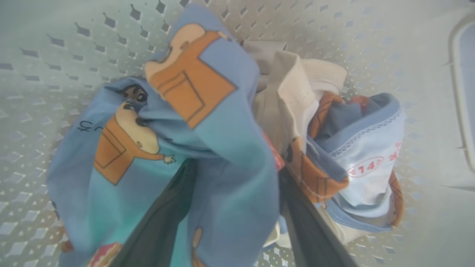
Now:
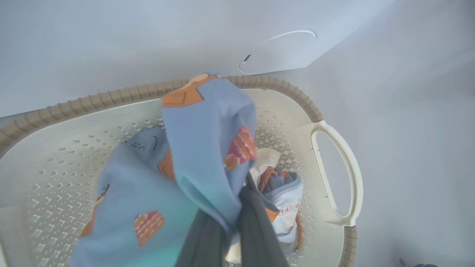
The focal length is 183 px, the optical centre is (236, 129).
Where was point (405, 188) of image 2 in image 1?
out of view
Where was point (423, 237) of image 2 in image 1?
out of view
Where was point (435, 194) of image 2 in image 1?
out of view
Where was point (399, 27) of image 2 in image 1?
out of view
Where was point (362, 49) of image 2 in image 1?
out of view
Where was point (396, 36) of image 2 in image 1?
out of view
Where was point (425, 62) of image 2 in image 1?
out of view
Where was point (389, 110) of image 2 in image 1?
out of view
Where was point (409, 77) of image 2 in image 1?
out of view
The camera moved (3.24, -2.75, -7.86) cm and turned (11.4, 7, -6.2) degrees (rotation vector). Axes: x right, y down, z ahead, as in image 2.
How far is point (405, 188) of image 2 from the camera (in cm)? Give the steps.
Same point in image 1: out of view, so can't triangulate
Estimated depth ~ 33.7 cm
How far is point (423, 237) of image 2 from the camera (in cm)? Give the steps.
Same point in image 1: out of view, so can't triangulate
Estimated depth ~ 32.1 cm
